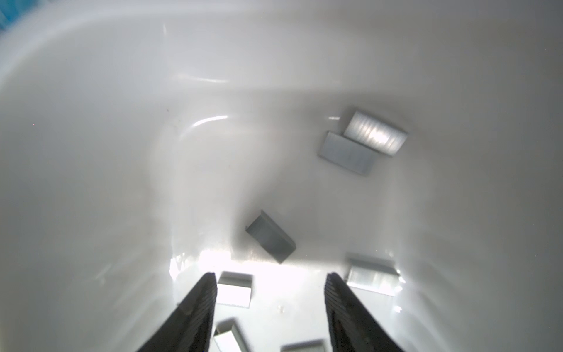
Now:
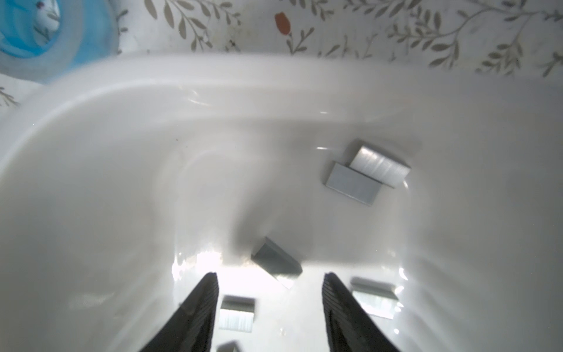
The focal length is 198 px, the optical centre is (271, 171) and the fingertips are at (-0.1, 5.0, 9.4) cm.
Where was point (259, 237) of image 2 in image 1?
[255, 211]
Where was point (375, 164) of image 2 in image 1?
[370, 131]
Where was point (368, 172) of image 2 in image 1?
[363, 141]
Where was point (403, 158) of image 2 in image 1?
[400, 124]
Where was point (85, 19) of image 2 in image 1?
out of view
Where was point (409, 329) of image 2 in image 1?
[412, 307]
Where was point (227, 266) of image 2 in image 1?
[226, 248]
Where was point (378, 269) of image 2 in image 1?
[376, 245]
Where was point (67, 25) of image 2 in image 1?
out of view
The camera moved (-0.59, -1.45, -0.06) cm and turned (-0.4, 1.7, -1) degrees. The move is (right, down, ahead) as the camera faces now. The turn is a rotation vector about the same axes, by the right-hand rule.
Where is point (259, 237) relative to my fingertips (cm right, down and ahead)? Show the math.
Match in image 1: (255, 211)
Lens distortion: small
Without the rotation = (255, 211) rotated by (0.4, -1.7, 1) degrees = (248, 209)
Shift in y = 209 - 237 = -28 px
Pixels from centre = 209 - 171 = 38 px
Depth = (focal length * move down - pixels from centre * move ahead) / shift = (198 * (-1.45) - 38 * (-0.06)) / (-28) = (-287.1 - (-2.28)) / (-28) = -284.82 / (-28) = 10.2 cm
Right of the camera ~ -0.6 cm
Down from the camera ~ 3.2 cm
Offset = (right, down, depth) - fingertips = (-0.6, 3.2, 10.2) - (-0.1, 5.0, 9.4) = (-0.5, -1.8, 0.8) cm
Is that point where the fingertips would close? no
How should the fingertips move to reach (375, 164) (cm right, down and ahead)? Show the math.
Match in image 1: (370, 131)
Lens distortion: small
Without the rotation = (370, 131) rotated by (0.4, -1.7, 1) degrees = (364, 132)
Shift in y = 132 - 164 = -32 px
Pixels from centre = 132 - 171 = -39 px
Depth = (focal length * move down - pixels from centre * move ahead) / shift = (198 * (-1.45) - (-39) * (-0.06)) / (-32) = (-287.1 - 2.34) / (-32) = -289.44 / (-32) = 9.0 cm
Right of the camera = (x - centre x) * depth / focal length = (375 - 271) * 9.0 / 198 = 4.7 cm
Down from the camera = (y - centre y) * depth / focal length = (164 - 171) * 9.0 / 198 = -0.3 cm
Offset = (right, down, depth) - fingertips = (4.7, -0.3, 9.0) - (-0.1, 5.0, 9.4) = (4.8, -5.3, -0.4) cm
Is that point where the fingertips would close? no
